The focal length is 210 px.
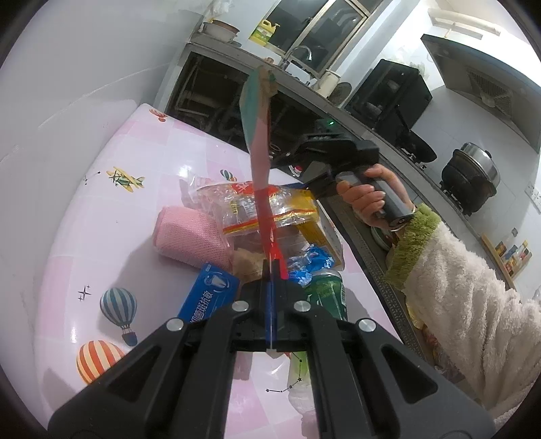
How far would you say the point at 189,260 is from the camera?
0.235m

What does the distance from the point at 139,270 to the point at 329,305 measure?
234 mm

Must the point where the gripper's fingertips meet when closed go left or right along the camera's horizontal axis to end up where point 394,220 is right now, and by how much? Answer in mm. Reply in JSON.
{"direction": "right", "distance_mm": 161}

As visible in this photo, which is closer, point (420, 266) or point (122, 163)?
point (420, 266)

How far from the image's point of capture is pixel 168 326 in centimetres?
6.4

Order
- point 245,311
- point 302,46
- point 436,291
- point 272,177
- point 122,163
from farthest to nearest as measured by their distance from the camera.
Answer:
point 302,46 → point 272,177 → point 122,163 → point 436,291 → point 245,311

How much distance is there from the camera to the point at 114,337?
0.129 m

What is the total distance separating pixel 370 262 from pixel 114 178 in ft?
3.133

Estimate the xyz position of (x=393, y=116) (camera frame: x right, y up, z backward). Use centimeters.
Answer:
(72.1, 59.0, -98.3)

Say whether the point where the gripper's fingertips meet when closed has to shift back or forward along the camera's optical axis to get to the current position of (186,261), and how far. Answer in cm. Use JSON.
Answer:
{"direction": "forward", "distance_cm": 10.5}

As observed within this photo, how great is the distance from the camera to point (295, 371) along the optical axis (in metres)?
0.207

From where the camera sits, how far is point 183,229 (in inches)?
9.63

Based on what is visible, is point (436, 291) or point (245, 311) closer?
point (245, 311)

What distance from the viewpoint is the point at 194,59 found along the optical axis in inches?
40.14

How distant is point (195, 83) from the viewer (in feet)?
4.007

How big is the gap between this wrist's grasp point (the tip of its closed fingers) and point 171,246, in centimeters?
14.9

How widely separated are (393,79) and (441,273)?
1477mm

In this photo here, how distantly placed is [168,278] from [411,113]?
5.414ft

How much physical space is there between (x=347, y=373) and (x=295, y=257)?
22.0 centimetres

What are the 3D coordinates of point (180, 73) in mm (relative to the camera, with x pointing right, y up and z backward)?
(-484, 747, -823)

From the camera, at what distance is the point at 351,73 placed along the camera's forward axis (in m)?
1.414

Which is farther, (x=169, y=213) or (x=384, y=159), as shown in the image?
(x=384, y=159)

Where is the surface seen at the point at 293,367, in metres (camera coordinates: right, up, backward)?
(0.027, -0.194, -0.212)

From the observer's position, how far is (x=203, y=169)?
41.9 cm

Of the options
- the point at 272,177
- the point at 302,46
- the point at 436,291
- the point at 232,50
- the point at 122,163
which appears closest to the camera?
the point at 436,291

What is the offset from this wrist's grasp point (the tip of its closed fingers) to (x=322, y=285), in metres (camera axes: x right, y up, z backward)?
(0.065, -0.056, -0.125)

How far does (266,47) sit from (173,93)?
0.859 m
